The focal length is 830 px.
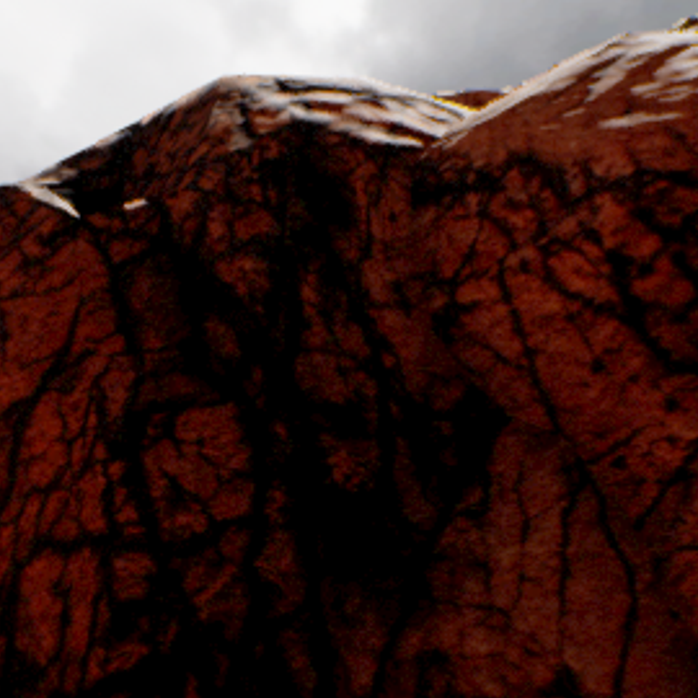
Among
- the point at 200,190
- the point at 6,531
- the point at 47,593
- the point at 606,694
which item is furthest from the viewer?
the point at 200,190

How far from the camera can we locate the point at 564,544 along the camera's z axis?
878 centimetres

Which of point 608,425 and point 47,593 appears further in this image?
point 608,425

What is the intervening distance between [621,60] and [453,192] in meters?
2.66

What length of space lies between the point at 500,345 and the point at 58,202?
268 inches

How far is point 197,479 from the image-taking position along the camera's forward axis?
8761 mm

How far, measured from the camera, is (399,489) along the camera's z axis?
9.68m

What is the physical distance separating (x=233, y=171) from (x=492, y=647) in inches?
281

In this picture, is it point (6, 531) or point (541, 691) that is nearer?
point (541, 691)

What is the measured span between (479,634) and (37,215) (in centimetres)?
844

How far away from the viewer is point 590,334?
9621mm

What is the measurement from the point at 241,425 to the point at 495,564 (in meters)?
3.19

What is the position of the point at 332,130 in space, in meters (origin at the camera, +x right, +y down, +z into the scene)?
(-0.31, -3.00, 12.61)

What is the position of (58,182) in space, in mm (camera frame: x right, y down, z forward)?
(-4810, -2692, 13891)

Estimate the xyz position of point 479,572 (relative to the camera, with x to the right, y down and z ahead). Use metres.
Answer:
(1.37, 2.36, 8.67)

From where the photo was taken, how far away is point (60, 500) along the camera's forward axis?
29.0ft

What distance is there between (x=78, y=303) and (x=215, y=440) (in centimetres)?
284

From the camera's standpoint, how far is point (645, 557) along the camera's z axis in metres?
8.50

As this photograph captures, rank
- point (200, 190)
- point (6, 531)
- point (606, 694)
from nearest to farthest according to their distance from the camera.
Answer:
point (606, 694), point (6, 531), point (200, 190)

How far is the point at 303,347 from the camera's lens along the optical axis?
10.4 m

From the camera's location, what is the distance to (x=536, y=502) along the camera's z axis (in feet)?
30.1

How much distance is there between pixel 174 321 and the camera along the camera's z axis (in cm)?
1039

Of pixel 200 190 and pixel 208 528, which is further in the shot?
pixel 200 190
